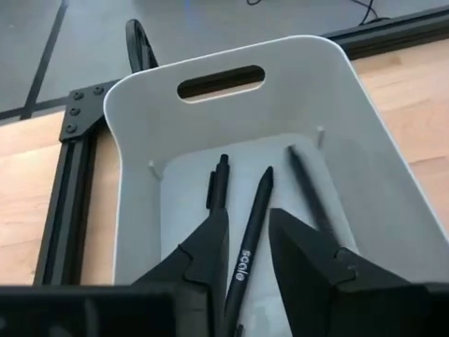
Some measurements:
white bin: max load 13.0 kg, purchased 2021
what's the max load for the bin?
13.0 kg
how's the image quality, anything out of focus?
The image is a bit soft, and the dark gripper parts along the bottom edge are blurry.
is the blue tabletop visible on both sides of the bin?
yes, but it's light wood, not blue
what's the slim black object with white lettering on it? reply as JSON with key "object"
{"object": "pen"}
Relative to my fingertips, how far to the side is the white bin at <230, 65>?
0.6cm left
